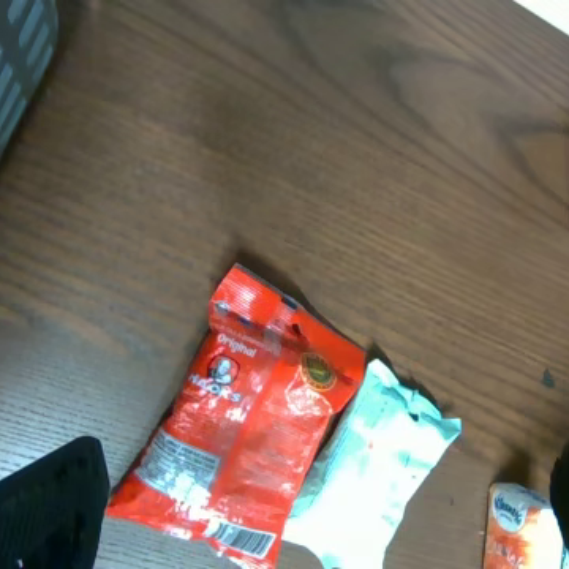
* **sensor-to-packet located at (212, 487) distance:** 29.7 centimeters.
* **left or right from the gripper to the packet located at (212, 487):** Left.
